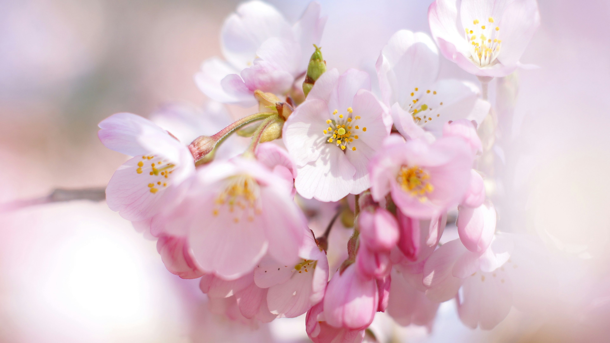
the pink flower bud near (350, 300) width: 1.0 cm
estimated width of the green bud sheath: 0.4 cm
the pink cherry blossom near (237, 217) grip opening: 2.7 cm
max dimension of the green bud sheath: 1.1 cm
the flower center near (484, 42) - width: 0.8 cm
